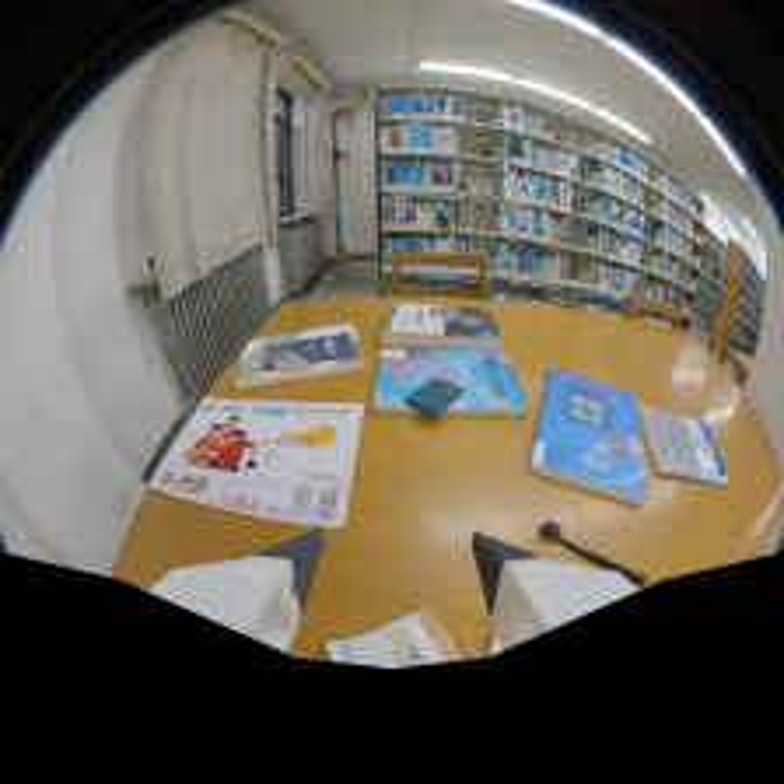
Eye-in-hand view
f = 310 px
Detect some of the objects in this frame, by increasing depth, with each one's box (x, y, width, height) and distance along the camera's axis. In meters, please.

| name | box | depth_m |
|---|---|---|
| white book | [326, 606, 140, 62] | 0.208 |
| white poster | [150, 399, 214, 129] | 0.398 |
| blue book | [532, 368, 116, 136] | 0.416 |
| dark blue notebook | [406, 378, 60, 38] | 0.481 |
| blue book | [374, 350, 154, 66] | 0.510 |
| gray book | [234, 322, 130, 66] | 0.612 |
| white book | [382, 304, 118, 46] | 0.678 |
| radiator | [130, 248, 143, 162] | 1.423 |
| radiator | [276, 220, 50, 74] | 3.054 |
| beige curtain | [304, 91, 32, 129] | 3.129 |

